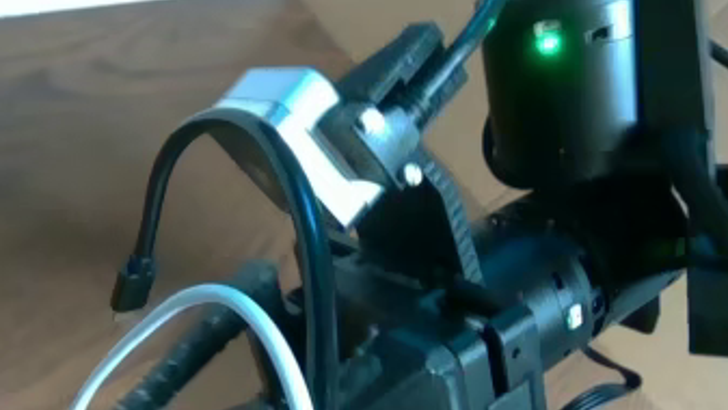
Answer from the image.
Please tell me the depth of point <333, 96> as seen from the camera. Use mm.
about 173mm
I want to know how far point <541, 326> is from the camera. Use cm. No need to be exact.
about 21cm
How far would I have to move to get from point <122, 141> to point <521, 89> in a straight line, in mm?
about 477mm
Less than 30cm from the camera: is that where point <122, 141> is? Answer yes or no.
no
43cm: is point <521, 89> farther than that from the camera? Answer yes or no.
no
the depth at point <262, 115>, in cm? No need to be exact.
about 17cm
